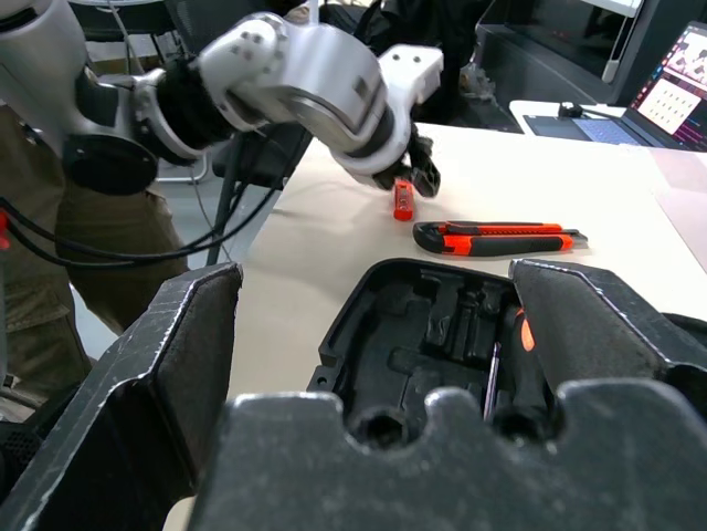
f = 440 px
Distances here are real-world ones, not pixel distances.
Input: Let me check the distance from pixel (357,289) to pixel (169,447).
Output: Close to 8.9 inches.
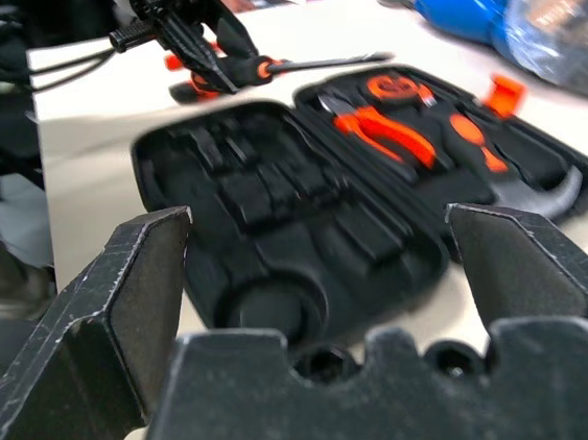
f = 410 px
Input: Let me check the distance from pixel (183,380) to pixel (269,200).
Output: Close to 9.4 inches.
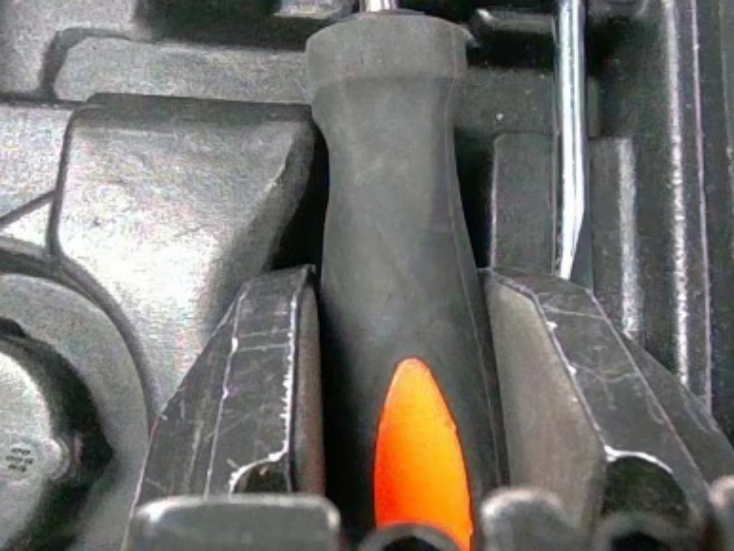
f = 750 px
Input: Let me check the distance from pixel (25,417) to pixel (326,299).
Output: Close to 1.5 inches.
